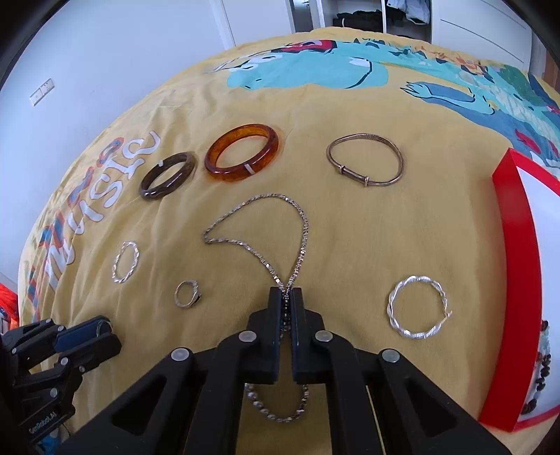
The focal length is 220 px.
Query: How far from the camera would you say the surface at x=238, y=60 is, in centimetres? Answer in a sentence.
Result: The surface at x=238, y=60 is at a depth of 46.7 centimetres.
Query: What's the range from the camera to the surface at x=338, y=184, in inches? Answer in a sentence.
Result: Measured from the camera, the surface at x=338, y=184 is 6.2 inches away.
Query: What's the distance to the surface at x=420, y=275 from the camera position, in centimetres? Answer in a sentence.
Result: The depth of the surface at x=420, y=275 is 10.9 centimetres.
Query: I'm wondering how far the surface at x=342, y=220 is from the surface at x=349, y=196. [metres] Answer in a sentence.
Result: In the real scene, the surface at x=349, y=196 and the surface at x=342, y=220 are separated by 0.022 metres, point to point.
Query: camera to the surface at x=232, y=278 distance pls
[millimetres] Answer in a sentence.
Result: The surface at x=232, y=278 lies at roughly 131 millimetres from the camera.
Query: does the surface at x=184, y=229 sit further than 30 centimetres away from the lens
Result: No.
